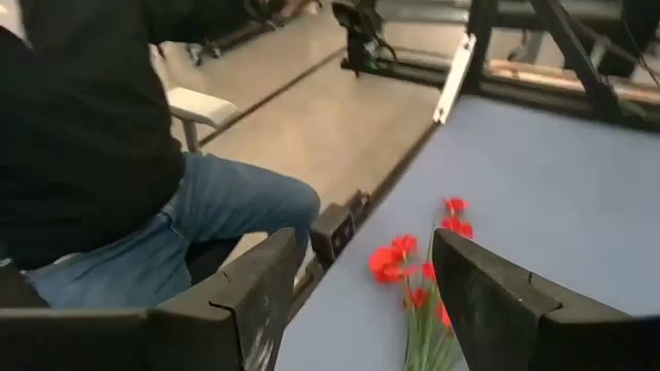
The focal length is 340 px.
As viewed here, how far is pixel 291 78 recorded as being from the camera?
2.655 metres

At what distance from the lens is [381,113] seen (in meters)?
2.169

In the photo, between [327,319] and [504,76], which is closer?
[327,319]

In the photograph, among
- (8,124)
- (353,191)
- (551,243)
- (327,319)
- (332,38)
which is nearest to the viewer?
(327,319)

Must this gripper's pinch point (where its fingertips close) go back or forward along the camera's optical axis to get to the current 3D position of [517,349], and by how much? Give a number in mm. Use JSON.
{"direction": "back", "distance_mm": 45}

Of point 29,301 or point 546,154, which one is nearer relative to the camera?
point 546,154

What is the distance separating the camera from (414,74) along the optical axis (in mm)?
670

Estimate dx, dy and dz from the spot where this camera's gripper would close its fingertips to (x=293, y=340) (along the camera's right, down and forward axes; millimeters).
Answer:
(-48, 121, 192)

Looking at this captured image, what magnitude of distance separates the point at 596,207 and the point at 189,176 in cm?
72.0

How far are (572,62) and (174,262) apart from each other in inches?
30.72

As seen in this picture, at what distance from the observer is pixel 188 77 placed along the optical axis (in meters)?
2.855

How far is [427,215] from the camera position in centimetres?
40.8

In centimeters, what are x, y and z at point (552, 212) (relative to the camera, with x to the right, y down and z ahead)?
(26.1, 3.1, 39.6)

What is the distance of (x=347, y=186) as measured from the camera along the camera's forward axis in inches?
66.64

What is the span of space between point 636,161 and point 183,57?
355.1 cm

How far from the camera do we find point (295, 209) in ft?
2.798

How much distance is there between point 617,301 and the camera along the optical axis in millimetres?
312

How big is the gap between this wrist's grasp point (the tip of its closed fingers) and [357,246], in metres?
0.273

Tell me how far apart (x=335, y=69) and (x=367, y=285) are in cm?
260.4

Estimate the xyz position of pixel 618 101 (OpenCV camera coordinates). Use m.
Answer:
(0.432, -0.130, 0.503)

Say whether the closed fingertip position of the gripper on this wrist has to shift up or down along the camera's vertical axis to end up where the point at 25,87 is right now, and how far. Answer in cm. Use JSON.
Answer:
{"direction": "up", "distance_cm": 14.2}

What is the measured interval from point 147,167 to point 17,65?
22.4 cm

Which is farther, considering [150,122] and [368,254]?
[150,122]

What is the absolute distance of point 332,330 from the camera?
1.007 feet

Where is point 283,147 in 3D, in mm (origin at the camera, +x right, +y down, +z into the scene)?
(-305, -230, 1984)

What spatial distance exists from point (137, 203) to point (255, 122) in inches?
67.22

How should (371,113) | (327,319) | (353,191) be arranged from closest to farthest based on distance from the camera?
(327,319)
(353,191)
(371,113)
